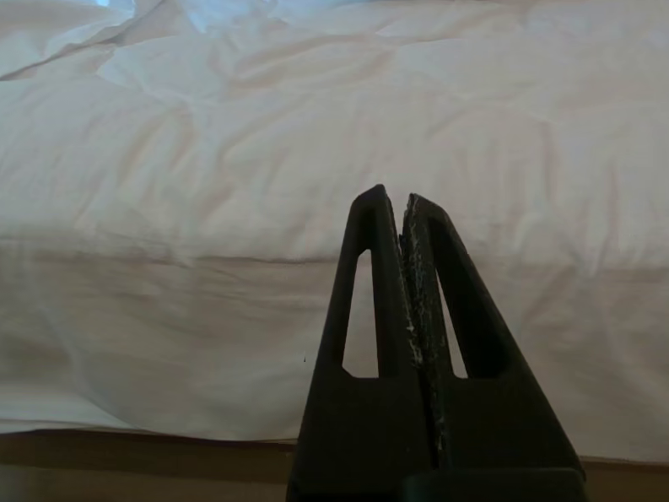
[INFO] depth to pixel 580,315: 0.391 meters.
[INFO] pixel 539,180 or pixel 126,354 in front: Pixel 539,180.
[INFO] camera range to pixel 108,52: 0.582 meters.
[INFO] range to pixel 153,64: 0.550 meters.
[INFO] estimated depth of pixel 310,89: 0.491 meters.
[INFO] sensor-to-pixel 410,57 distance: 0.535 meters.
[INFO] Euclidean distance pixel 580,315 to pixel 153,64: 0.459 meters.
